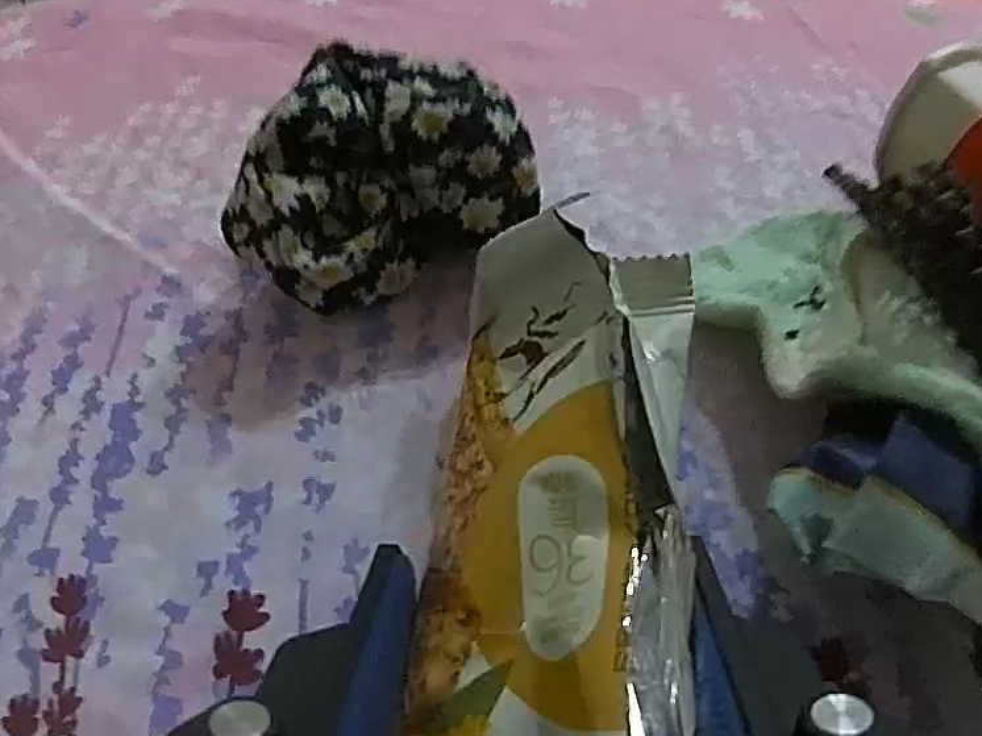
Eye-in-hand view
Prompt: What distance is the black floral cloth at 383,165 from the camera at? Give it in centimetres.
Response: 17.4 centimetres.

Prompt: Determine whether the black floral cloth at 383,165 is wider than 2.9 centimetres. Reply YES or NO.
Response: YES.

